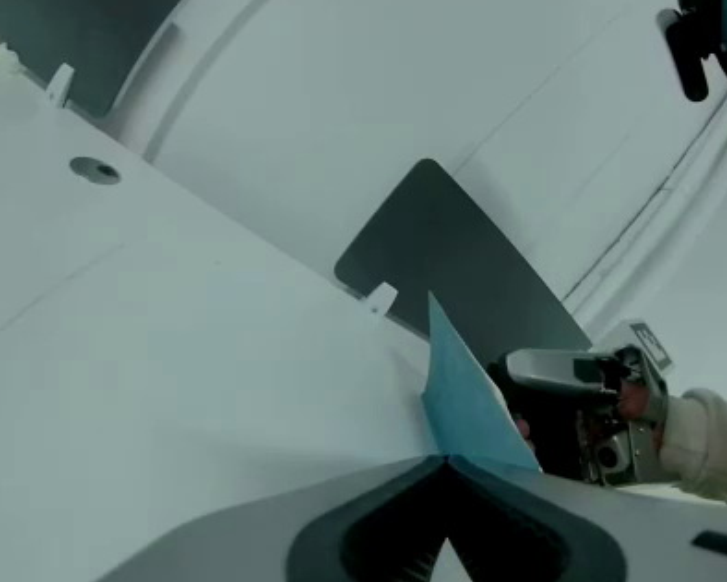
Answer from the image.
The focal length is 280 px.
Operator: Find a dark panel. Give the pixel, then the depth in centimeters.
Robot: x=462, y=274, 47.7 centimeters
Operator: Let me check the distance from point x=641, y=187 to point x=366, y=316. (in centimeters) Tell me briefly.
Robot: I get 86.7 centimeters.
